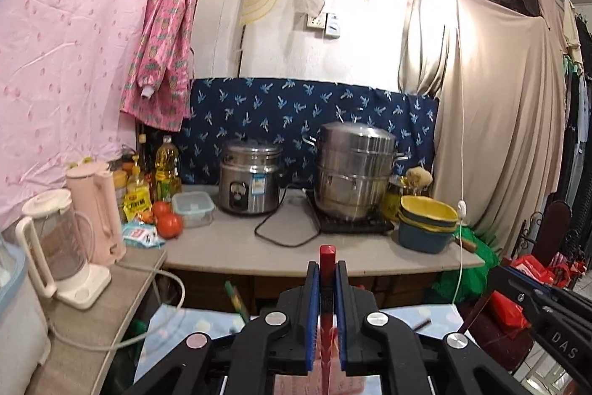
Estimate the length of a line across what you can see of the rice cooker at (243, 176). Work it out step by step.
Real size ≈ 21.8 cm
Endpoints: (219, 175), (278, 179)
Size in the image = √((278 - 219)² + (179 - 175)²) = 59 px
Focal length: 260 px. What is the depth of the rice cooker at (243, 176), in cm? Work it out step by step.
Depth = focal length · real size / size in the image = 260 · 21.8 / 59 = 96.1 cm
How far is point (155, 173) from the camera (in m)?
0.869
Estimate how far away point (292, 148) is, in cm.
116.4
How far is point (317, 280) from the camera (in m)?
0.107
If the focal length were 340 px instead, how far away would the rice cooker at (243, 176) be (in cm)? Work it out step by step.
Depth = focal length · real size / size in the image = 340 · 21.8 / 59 = 125.6 cm
